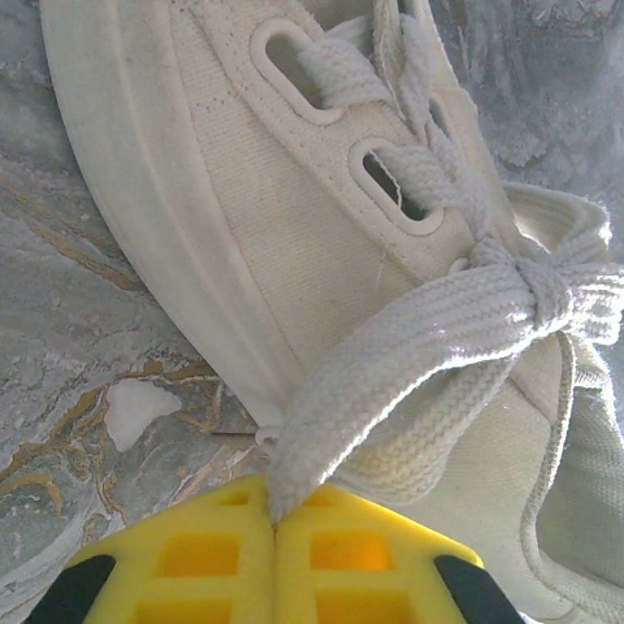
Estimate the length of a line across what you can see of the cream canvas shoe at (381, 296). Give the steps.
Actual span ≈ 10.2 cm
Edges: (229, 383), (561, 194)
Span in the image = √((561 - 229)² + (383 - 194)²) = 382 px
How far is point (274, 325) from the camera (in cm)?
11.5
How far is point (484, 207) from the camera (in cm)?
11.2
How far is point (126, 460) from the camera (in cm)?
14.1
